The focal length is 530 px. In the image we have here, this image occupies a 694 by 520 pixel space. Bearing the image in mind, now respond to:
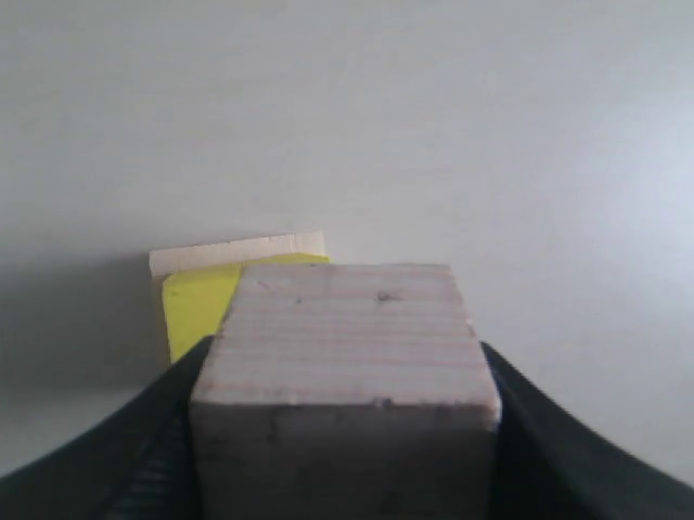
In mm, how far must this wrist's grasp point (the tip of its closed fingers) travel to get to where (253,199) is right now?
220

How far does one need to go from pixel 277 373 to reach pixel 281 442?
0.012 m

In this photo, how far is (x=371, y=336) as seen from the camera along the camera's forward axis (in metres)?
0.096

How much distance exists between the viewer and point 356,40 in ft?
1.126

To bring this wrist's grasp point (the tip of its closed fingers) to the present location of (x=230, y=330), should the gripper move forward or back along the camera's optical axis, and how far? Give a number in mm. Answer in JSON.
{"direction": "back", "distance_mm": 22}

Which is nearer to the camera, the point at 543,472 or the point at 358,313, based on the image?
the point at 543,472

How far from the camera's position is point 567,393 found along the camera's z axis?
37.7cm

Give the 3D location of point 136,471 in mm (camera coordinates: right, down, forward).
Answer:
(-26, 29, 66)

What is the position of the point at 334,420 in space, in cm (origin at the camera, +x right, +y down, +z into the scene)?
(-0.2, 2.8, 8.1)

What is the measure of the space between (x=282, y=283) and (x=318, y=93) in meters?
0.243

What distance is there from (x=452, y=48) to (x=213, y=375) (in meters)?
0.325

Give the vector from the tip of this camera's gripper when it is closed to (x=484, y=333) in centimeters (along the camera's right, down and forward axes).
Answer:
(9.2, 3.4, 24.2)

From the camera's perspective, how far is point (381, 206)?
34.5 cm

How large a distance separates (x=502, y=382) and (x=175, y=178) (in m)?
0.262

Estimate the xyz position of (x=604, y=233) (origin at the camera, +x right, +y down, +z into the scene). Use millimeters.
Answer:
(186, -2, 386)

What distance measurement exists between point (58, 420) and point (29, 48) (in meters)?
0.205

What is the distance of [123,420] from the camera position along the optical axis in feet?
0.257

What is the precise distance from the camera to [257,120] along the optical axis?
12.85 inches

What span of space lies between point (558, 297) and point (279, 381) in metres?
0.334

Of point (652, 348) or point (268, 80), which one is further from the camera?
point (652, 348)

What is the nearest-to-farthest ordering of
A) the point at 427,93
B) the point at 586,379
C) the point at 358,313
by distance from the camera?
the point at 358,313 → the point at 427,93 → the point at 586,379

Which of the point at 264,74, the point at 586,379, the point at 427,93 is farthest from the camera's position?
the point at 586,379

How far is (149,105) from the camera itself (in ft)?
1.020

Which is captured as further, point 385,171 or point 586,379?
point 586,379

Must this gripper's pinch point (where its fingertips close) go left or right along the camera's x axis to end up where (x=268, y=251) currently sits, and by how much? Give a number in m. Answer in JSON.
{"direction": "left", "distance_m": 0.037}

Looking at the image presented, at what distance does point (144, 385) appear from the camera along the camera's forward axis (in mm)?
308

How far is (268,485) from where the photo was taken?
0.065 meters
